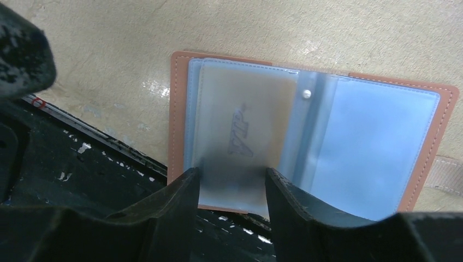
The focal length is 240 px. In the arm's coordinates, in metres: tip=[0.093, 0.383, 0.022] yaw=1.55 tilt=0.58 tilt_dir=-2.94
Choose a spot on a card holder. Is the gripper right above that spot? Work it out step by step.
Card holder: pixel (352, 129)
Going straight down, the gripper lands at: (233, 173)
Offset right in the picture ≈ 0.069 m
Offset up in the picture ≈ 0.031 m
Picture right, in the arm's axes = (cos(yaw), sin(yaw)) = (cos(1.55), sin(1.55)) = (0.021, 1.000)
Picture up, in the arm's axes = (-sin(yaw), cos(yaw)) = (-1.000, 0.021)
Move = offset right * picture right + offset up * picture up = 0.069 * (0.021, 1.000) + 0.031 * (-1.000, 0.021) = (-0.030, 0.070) m
New position = tip + move = (0.093, 0.383) + (-0.030, 0.070) = (0.063, 0.453) m
Length of the move = sqrt((-0.030)^2 + 0.070^2) = 0.076 m
Lined up (within 0.02 m)? 0.076 >= 0.02, so no
